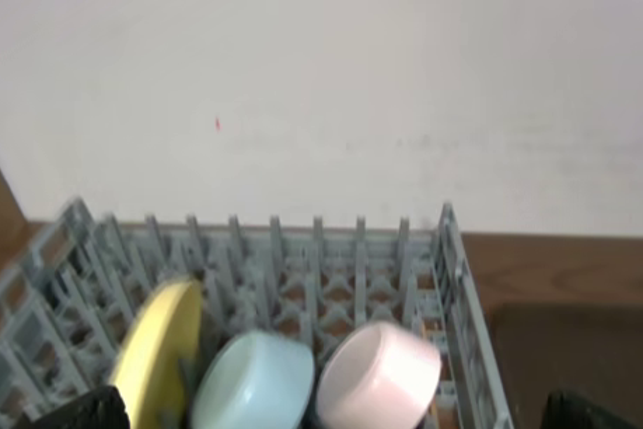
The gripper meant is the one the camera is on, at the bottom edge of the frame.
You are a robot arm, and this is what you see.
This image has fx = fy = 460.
[request] Approach-axis distance from fingertips to the small white bowl at <254, 393>, please.
(A) 7.3 inches
(B) 4.8 inches
[reply] (A)
[request] Which way should the end effector shift to line up with the small white bowl at <254, 393>, left or right?
(A) right
(B) left
[reply] (B)
